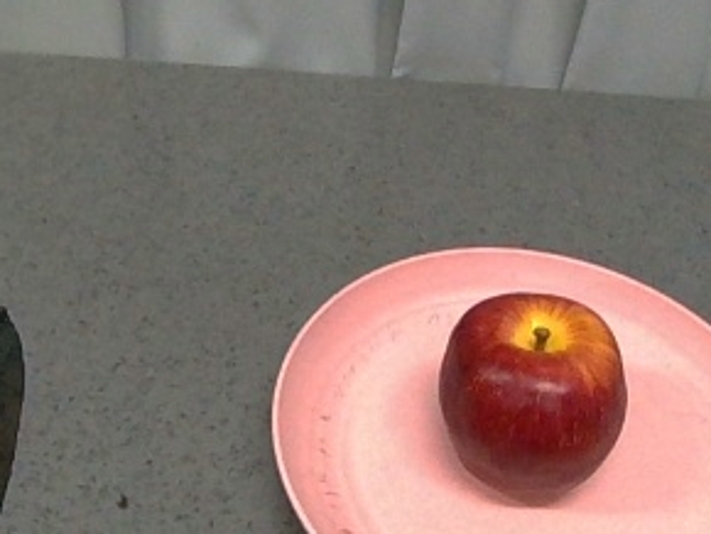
| camera depth of the point at 364,398 | 46 cm |
| the point at 64,35-the point at 322,292 closer to camera | The point at 322,292 |
| the point at 133,522 depth estimate | 41 cm |
